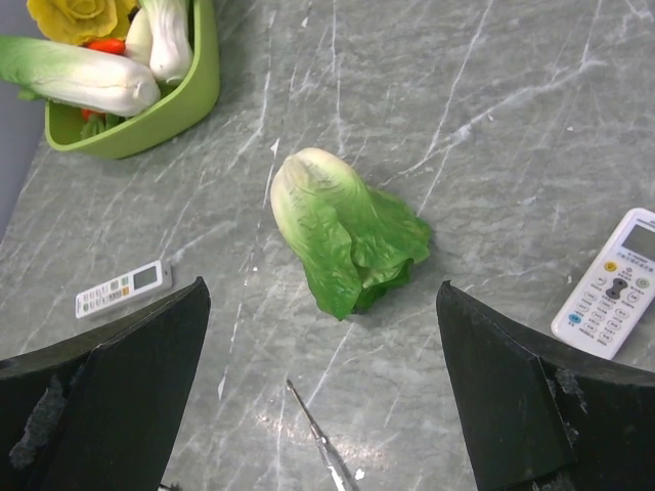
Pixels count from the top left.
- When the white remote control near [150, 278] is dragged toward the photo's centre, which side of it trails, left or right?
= left
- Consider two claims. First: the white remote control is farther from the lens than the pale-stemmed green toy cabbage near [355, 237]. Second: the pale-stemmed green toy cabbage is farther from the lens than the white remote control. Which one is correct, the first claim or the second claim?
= the first claim
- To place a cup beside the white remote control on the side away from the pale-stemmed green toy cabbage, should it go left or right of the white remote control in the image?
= left
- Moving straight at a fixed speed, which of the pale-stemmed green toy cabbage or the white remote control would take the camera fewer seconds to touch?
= the pale-stemmed green toy cabbage
